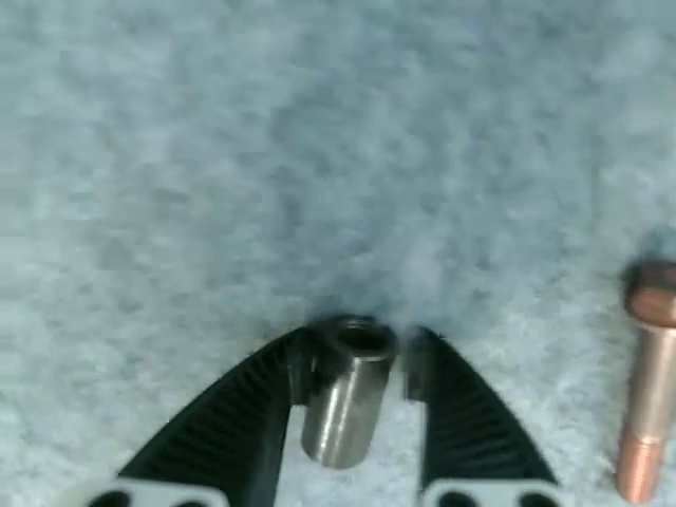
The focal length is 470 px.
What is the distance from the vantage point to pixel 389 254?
143 millimetres

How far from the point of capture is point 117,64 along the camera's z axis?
12.0cm

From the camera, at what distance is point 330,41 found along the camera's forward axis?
0.12m

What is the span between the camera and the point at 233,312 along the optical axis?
0.485 ft

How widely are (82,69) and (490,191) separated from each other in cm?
11.3

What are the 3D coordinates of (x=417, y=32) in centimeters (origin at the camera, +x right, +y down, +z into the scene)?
(1.7, -5.6, 12.0)

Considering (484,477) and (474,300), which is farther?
(474,300)

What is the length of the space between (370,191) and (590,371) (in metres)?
0.10

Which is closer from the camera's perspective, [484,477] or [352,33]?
[484,477]

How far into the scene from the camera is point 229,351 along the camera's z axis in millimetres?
153

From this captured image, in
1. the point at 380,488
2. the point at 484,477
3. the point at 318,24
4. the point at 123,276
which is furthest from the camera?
the point at 380,488

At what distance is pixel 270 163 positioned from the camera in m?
0.13

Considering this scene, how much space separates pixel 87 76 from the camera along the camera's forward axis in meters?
0.12

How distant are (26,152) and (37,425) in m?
0.10

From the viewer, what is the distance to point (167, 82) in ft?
0.40

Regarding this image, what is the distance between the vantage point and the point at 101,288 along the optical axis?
0.471 feet

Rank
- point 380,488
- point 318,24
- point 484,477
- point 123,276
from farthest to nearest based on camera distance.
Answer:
point 380,488 > point 123,276 > point 318,24 > point 484,477

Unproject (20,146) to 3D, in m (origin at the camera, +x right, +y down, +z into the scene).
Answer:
(-0.088, -0.029, 0.127)

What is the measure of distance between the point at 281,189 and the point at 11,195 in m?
0.07

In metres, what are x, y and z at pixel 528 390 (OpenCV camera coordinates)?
(0.061, 0.047, 0.163)

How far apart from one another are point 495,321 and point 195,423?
98mm

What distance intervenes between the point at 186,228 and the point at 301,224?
3.3 centimetres

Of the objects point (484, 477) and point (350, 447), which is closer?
point (484, 477)
